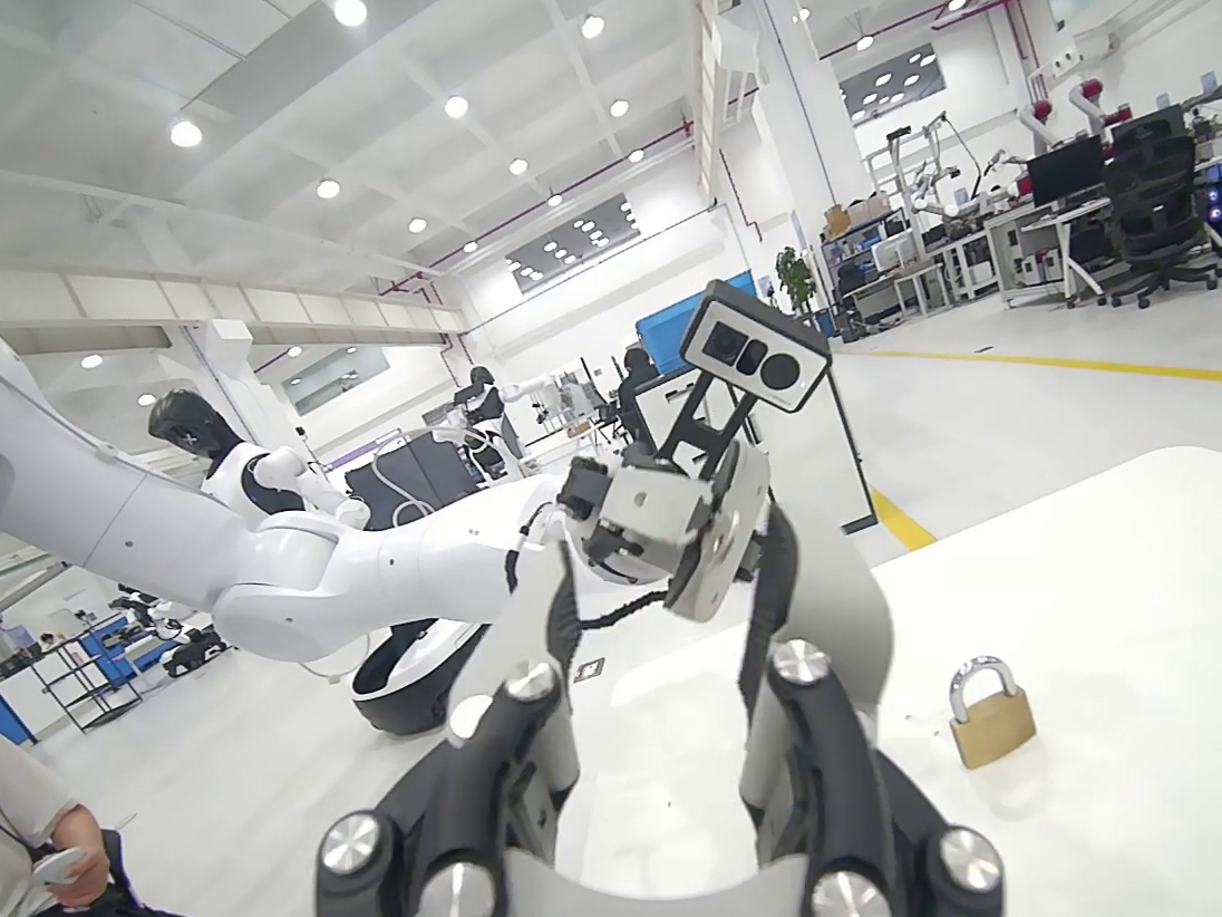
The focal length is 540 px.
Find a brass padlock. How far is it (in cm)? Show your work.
Pixel: (996, 725)
Opposite edges: (951, 721), (1026, 696)
Size in pixels = sqrt((1026 - 951)^2 + (721 - 696)^2) = 79 px
Physical size ≈ 4.4 cm
Distance from the camera = focal length * physical size / size in pixels = 540 * 4.4 / 79 = 30.1 cm
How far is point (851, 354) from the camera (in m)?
5.83
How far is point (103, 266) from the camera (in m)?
4.41
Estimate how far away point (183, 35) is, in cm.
314.9
